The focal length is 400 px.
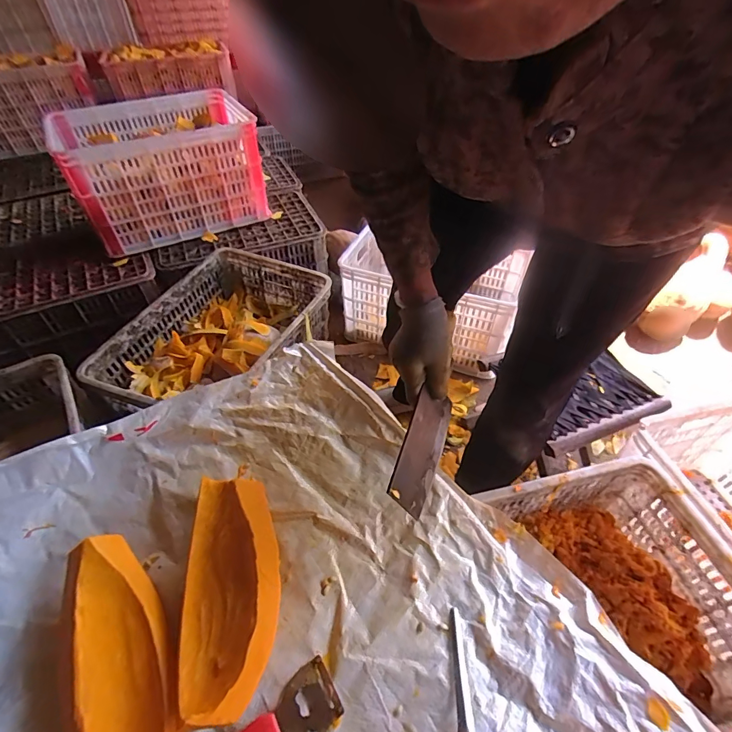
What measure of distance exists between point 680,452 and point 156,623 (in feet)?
3.499

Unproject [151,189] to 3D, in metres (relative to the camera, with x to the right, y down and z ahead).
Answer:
(-0.599, -0.494, 1.120)

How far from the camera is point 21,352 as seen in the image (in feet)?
3.665

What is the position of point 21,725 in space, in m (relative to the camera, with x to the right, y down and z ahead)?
(-0.347, 0.361, 0.404)

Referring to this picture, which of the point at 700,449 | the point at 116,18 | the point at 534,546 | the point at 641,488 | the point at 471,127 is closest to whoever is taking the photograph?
the point at 471,127

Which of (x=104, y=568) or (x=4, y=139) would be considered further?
(x=4, y=139)

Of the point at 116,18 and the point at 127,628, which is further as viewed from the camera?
the point at 116,18

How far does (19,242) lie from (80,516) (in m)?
1.158

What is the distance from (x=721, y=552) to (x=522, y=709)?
0.416 meters

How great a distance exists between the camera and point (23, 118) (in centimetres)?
166.6

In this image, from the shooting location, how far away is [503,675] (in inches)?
17.42

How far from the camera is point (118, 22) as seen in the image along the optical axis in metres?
1.855

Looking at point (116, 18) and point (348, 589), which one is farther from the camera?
point (116, 18)

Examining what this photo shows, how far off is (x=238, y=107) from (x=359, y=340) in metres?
0.781

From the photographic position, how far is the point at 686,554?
668 mm

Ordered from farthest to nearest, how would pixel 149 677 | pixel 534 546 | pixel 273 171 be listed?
pixel 273 171
pixel 534 546
pixel 149 677

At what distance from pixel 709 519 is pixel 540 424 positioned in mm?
303

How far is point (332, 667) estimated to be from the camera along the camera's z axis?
0.442m

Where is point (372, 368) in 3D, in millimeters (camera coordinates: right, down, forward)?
(21, 7, 1297)

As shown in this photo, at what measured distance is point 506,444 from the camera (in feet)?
2.131

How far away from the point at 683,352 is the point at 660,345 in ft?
0.219

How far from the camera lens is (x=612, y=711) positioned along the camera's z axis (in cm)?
41.2

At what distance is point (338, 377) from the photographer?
2.361 feet
